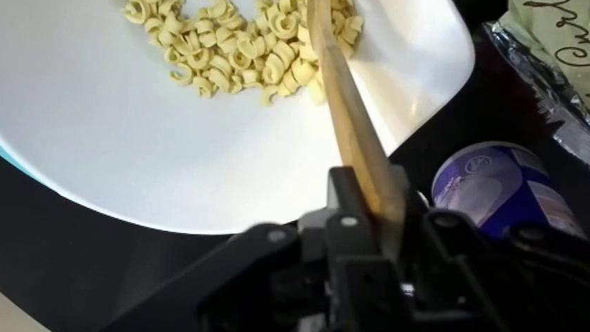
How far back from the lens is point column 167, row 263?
62.0 centimetres

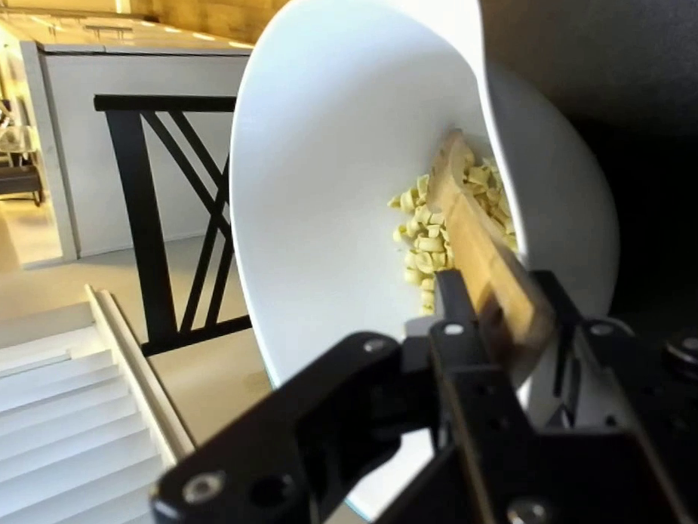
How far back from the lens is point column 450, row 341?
12.1 centimetres

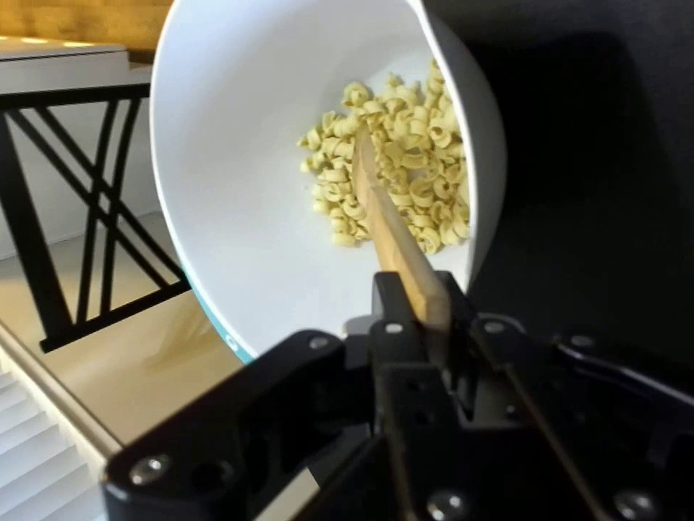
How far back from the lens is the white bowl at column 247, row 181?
46.7 centimetres

